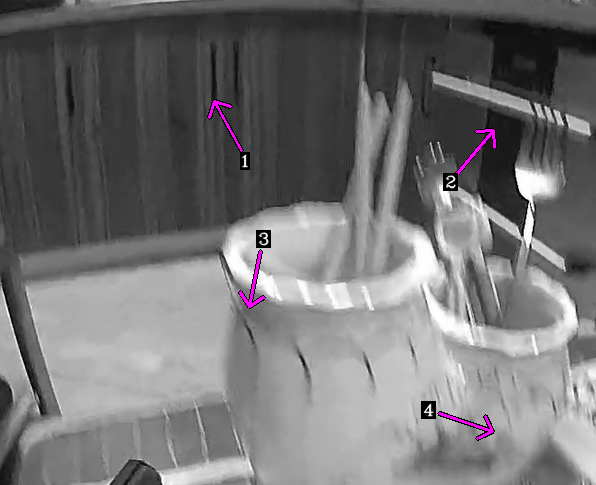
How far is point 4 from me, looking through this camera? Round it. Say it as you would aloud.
twenty-three centimetres
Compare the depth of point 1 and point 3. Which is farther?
point 1
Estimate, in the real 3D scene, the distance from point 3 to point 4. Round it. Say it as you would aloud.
thirteen centimetres
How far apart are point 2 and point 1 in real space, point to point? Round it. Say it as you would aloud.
eighty-three centimetres
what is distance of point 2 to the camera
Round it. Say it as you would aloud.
ninety-eight centimetres
